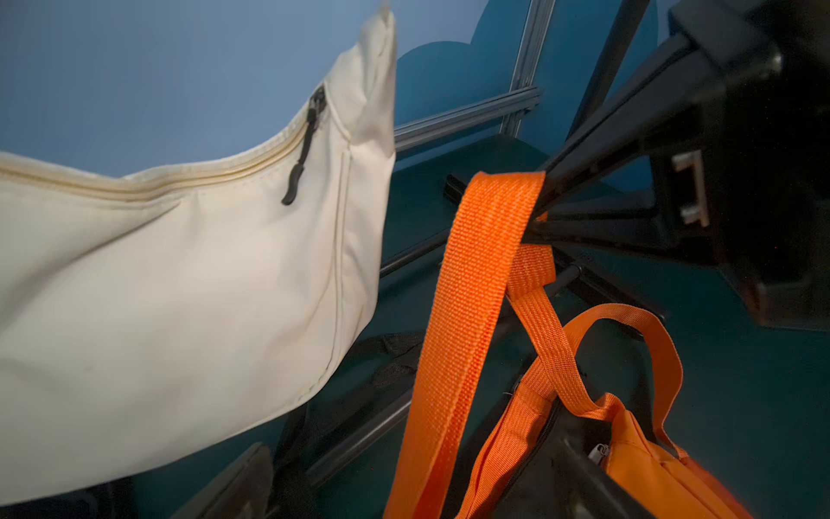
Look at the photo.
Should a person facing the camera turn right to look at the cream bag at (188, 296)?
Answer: Yes
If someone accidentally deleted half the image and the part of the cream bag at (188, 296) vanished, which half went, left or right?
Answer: Left
